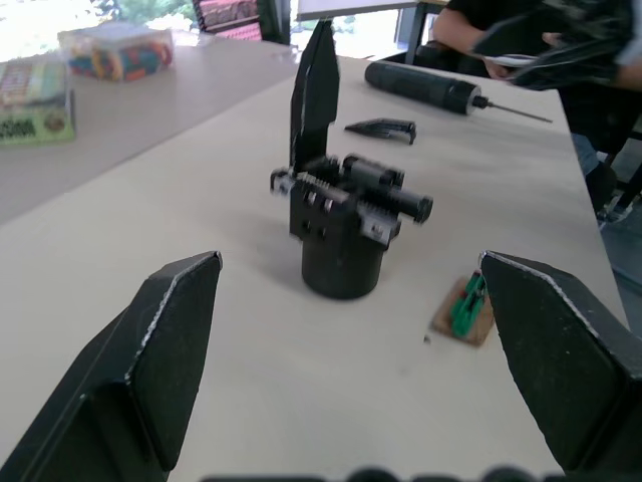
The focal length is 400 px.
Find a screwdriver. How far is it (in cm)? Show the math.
Position in the image: (451, 94)
Opposite edges: (365, 73), (550, 119)
Size in the image = sqrt((550 - 365)^2 + (119 - 73)^2) = 191 px
True size ≈ 25.4 cm
Distance from the camera = focal length * true size / size in the image = 400 * 25.4 / 191 = 53.2 cm
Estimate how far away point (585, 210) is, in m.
0.327
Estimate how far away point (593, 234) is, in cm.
29.9
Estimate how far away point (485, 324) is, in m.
0.216
